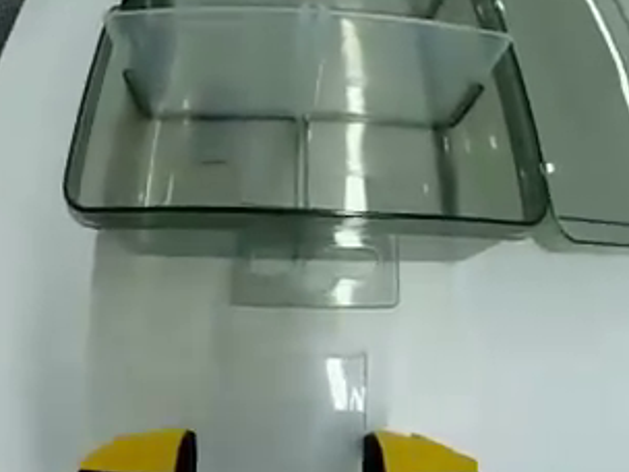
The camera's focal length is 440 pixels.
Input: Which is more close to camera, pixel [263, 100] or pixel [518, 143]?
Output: The nearer one is pixel [518, 143].
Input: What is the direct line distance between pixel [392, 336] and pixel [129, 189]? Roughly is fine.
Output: It comes to 9 cm.
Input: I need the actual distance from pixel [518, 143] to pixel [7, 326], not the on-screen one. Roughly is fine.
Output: Around 17 cm.
